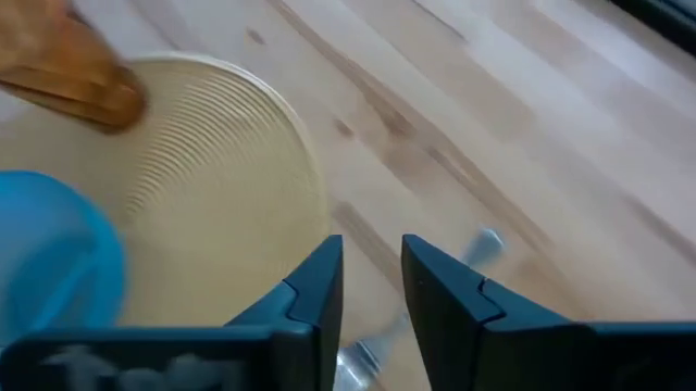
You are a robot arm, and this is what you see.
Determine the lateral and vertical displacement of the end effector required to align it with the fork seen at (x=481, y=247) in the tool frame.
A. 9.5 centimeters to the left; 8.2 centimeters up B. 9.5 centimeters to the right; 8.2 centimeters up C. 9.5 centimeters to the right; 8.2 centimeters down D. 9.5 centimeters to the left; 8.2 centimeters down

C. 9.5 centimeters to the right; 8.2 centimeters down

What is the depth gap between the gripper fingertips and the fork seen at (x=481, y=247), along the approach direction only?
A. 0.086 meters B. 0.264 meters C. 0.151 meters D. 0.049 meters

C. 0.151 meters

